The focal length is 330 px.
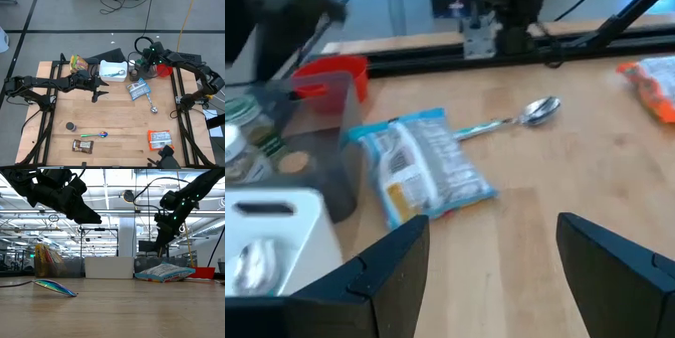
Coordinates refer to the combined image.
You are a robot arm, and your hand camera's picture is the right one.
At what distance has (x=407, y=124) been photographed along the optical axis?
381 mm

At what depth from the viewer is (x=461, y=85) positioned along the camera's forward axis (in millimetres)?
526

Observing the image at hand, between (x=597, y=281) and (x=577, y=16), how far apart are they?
71.9cm

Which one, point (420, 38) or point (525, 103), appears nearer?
point (525, 103)

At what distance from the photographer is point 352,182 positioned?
0.350 metres

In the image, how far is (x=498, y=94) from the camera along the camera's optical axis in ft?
1.620

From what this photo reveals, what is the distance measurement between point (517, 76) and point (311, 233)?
40.8 cm

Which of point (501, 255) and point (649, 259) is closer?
point (649, 259)

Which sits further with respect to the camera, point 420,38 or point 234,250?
point 420,38

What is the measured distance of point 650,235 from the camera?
0.960 feet

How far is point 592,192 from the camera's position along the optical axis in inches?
13.30

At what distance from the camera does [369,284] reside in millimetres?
62

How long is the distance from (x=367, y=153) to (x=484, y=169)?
0.133 metres

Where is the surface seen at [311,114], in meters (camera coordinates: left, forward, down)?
(0.194, 0.462, -0.076)

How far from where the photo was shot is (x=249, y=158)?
0.993 ft

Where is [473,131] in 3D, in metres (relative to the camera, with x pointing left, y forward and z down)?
(-0.031, 0.422, -0.049)

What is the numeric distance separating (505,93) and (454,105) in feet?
0.271
